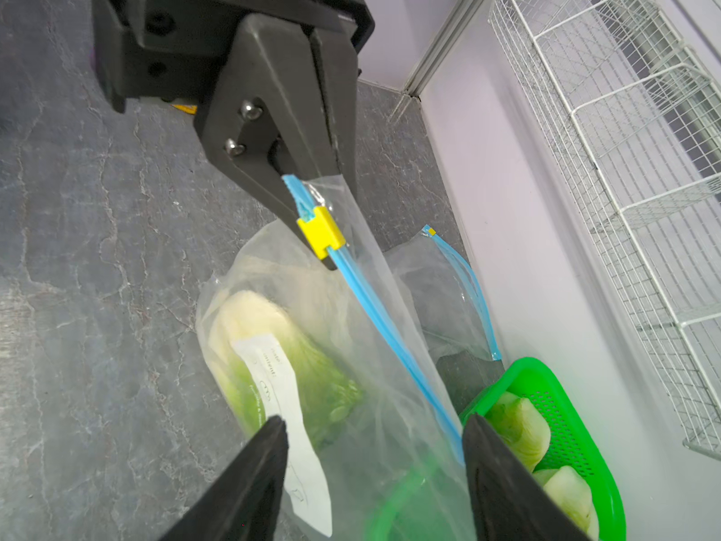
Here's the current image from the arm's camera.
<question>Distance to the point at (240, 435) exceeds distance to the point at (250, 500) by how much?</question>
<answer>27.5 cm</answer>
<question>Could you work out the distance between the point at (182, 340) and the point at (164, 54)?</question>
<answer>32.3 cm</answer>
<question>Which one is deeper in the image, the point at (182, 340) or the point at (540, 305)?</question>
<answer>the point at (540, 305)</answer>
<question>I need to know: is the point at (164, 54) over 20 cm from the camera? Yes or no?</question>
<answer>no</answer>
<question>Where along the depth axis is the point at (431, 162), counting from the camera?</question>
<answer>68.4 cm</answer>
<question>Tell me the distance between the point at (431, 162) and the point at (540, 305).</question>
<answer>36.4 cm</answer>
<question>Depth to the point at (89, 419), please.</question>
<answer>30.3 cm</answer>
